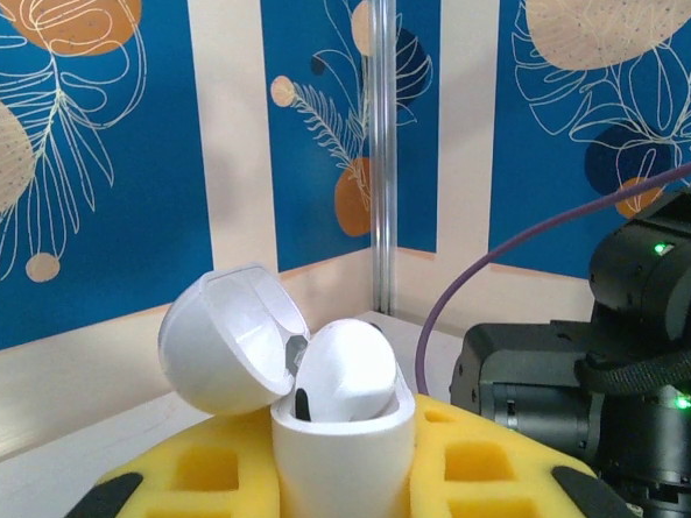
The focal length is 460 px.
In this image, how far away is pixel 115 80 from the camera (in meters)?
0.571

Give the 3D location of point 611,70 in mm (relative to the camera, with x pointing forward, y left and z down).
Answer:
(649, -380, -270)

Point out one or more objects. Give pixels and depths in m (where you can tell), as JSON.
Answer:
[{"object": "seated earbud", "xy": [345, 369]}, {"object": "white charging case", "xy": [343, 461], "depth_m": 0.063}]

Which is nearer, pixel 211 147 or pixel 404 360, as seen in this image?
pixel 211 147

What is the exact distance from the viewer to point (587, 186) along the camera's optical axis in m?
0.700

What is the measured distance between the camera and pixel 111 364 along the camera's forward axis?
623mm

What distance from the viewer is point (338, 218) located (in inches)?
35.54

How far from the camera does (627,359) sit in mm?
212

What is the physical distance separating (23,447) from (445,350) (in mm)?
612

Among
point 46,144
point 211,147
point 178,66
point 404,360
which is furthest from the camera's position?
point 404,360

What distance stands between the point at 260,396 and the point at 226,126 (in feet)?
2.238

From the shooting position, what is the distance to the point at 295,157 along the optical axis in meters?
0.801

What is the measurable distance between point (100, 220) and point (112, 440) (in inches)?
10.87

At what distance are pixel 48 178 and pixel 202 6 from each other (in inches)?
12.55

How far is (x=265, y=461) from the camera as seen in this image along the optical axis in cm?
7.1

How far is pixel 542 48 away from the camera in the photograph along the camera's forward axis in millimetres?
706

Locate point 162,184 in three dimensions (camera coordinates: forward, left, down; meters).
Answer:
(0.635, 0.256, -0.105)

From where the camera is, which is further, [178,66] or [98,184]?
[178,66]
